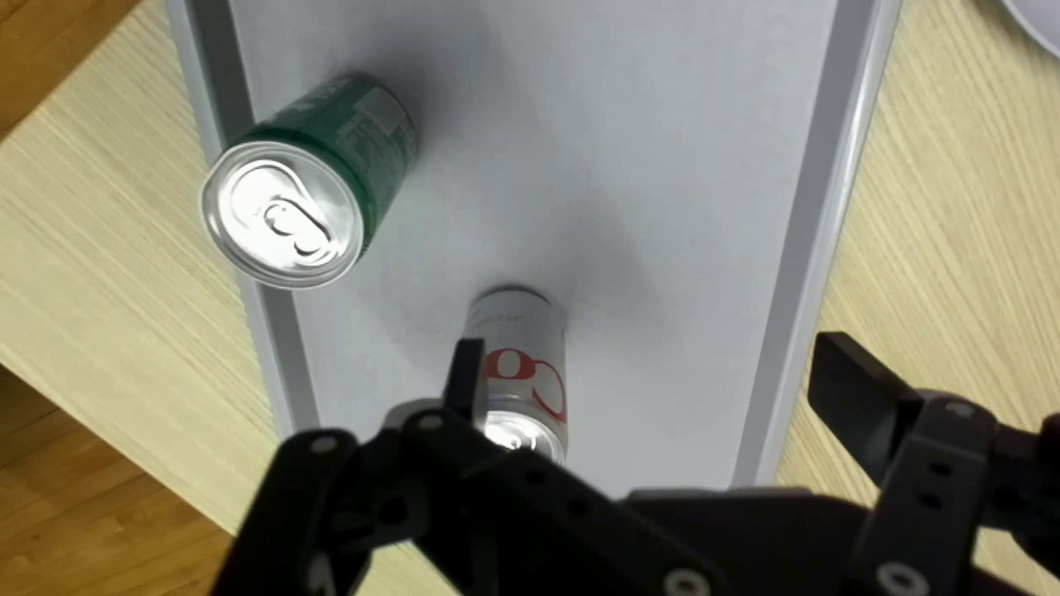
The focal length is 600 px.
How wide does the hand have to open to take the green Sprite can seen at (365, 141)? 5.3 cm
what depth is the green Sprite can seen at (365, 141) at 22.0 cm
